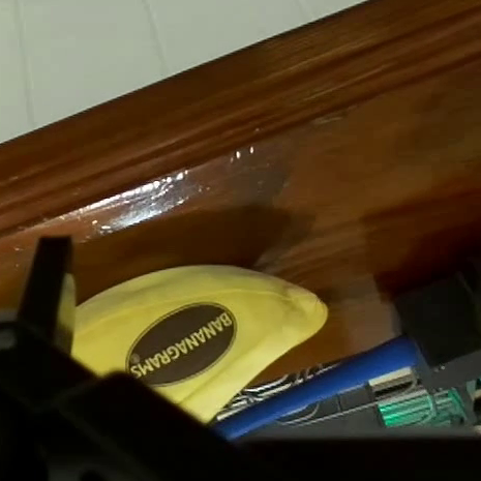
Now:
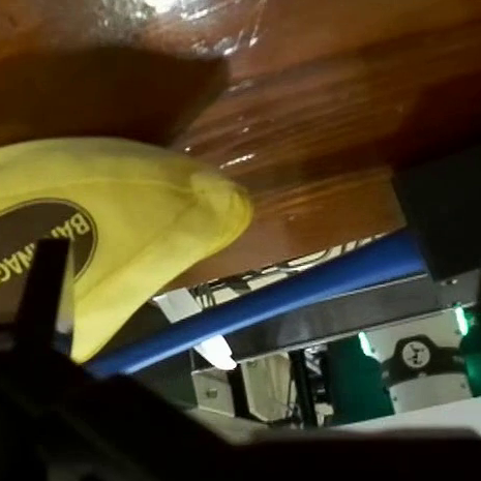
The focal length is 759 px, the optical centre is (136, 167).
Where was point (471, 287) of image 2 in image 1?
[454, 373]
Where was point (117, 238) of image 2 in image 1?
[249, 329]
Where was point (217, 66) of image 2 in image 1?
[307, 220]
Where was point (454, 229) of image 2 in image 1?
[440, 333]
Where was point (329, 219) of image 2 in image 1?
[338, 336]
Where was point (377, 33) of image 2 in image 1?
[401, 201]
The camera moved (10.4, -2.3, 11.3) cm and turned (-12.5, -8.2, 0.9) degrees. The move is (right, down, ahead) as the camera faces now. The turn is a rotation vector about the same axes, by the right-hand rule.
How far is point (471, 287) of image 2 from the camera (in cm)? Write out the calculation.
In image 1: (454, 373)
Lens distortion: small
Without the rotation = (454, 373) rotated by (12.5, 8.2, -0.9) degrees = (579, 205)
Shift in x = 579 − 471 = 108 px
Pixels from centre = 579 − 136 = 443 px
Depth = (focal length × move right − pixels from centre × move ahead) / shift = (759 × 10.4 − 443 × 11.3) / 108 = (7893.6 − 5005.9) / 108 = 2887.7 / 108 = 26.7 cm
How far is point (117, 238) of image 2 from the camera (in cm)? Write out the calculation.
In image 1: (249, 329)
Lens distortion: small
Without the rotation = (249, 329) rotated by (12.5, 8.2, -0.9) degrees = (361, 161)
Shift in x = 361 − 117 = 244 px
Pixels from centre = 361 − 136 = 225 px
Depth = (focal length × move right − pixels from centre × move ahead) / shift = (759 × 10.4 − 225 × 11.3) / 244 = (7893.6 − 2542.5) / 244 = 5351.1 / 244 = 21.9 cm
